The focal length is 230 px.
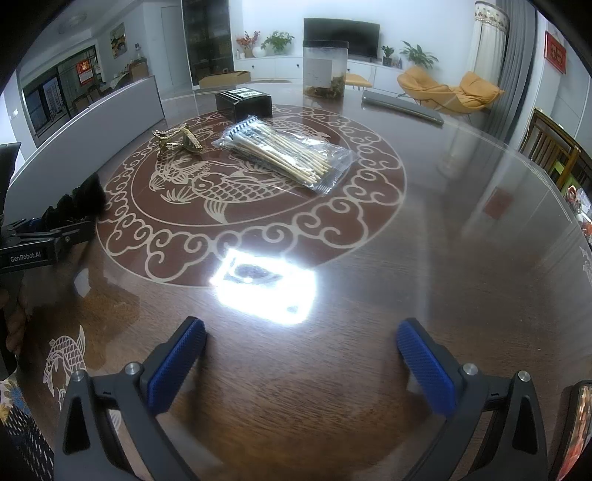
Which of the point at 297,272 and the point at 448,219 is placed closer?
the point at 297,272

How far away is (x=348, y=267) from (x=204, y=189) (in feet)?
0.456

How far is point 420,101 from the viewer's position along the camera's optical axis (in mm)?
1307

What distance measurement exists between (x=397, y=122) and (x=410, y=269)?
280 millimetres

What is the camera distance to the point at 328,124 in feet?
0.868

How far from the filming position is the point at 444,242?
0.148 meters

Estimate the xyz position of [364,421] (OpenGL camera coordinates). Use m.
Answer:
(0.031, -0.081, -0.085)

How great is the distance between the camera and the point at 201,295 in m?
0.126

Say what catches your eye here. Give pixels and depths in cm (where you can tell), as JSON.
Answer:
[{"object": "clear jar", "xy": [326, 69]}, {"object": "black box", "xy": [244, 102], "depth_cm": 25.5}]

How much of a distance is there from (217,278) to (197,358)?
1.97 inches

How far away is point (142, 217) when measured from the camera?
16.7 cm

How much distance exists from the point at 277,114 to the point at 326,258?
0.865 feet

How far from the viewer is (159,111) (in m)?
0.320

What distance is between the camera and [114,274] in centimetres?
13.3

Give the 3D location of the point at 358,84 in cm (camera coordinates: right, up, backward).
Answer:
(43.1, 123.0, -127.6)

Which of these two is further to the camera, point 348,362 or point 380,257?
point 380,257

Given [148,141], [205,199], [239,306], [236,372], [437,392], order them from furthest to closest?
[148,141], [205,199], [239,306], [236,372], [437,392]

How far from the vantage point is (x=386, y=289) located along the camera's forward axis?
0.127 meters
